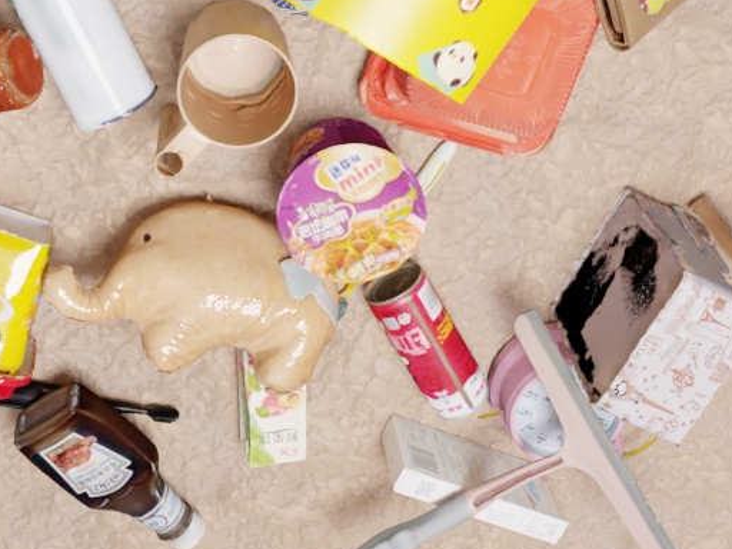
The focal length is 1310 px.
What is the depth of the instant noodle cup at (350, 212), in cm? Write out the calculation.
Opposite edges: (342, 118), (342, 287)
True size ≈ 12.9 cm
Size in the image = 287 − 118 = 169 px
Depth = focal length × true size ÷ size in the image = 1310 × 12.9 ÷ 169 = 100.0 cm
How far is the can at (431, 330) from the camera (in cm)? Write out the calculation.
Opposite edges: (387, 274), (471, 414)
True size ≈ 13.5 cm
Size in the image = √((471 − 387)² + (414 − 274)²) = 163 px
Depth = focal length × true size ÷ size in the image = 1310 × 13.5 ÷ 163 = 108.5 cm
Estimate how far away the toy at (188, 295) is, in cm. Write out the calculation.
Opposite edges: (61, 265), (290, 392)
True size ≈ 20.2 cm
Size in the image = √((290 − 61)² + (392 − 265)²) = 262 px
Depth = focal length × true size ÷ size in the image = 1310 × 20.2 ÷ 262 = 101.0 cm
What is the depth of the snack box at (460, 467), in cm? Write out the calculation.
Opposite edges: (387, 459), (567, 521)
True size ≈ 16.4 cm
Size in the image = √((567 − 387)² + (521 − 459)²) = 190 px
Depth = focal length × true size ÷ size in the image = 1310 × 16.4 ÷ 190 = 113.1 cm
